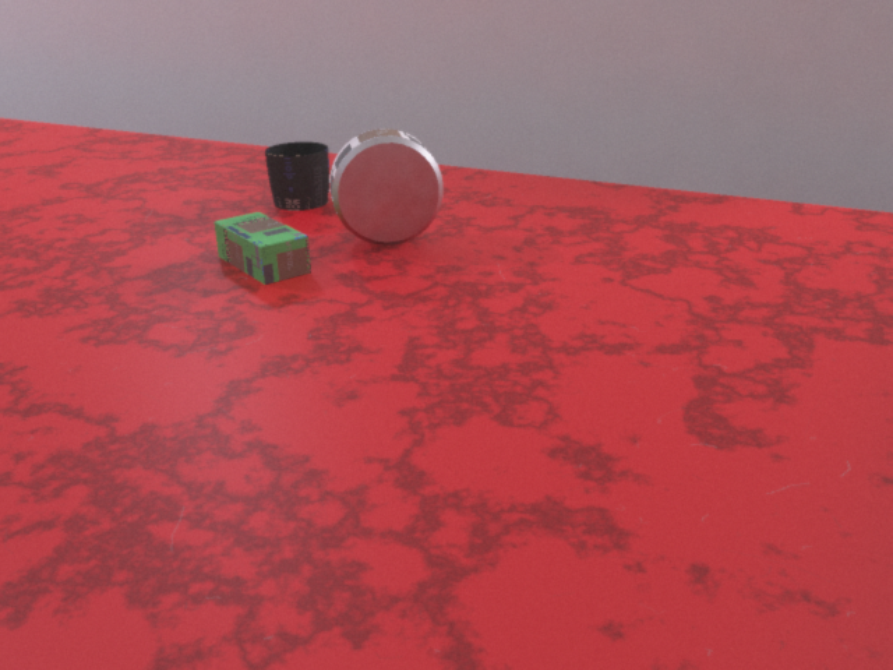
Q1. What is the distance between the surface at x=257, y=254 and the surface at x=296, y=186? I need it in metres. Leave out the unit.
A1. 0.170

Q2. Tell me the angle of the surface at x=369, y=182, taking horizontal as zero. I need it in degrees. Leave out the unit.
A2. 90

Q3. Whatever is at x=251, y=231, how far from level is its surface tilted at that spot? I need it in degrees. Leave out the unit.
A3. 1

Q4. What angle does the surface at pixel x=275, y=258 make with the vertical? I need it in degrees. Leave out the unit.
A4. 0

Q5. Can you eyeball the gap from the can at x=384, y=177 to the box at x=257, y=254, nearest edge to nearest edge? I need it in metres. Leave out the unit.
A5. 0.042

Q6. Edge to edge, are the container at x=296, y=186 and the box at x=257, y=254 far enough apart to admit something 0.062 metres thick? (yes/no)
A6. yes

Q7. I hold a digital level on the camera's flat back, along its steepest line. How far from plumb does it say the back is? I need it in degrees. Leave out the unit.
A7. 25

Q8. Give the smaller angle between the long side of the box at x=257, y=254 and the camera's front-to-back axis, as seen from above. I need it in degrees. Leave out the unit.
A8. 37

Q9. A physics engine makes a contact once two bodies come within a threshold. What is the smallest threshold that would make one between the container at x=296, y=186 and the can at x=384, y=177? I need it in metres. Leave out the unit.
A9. 0.080

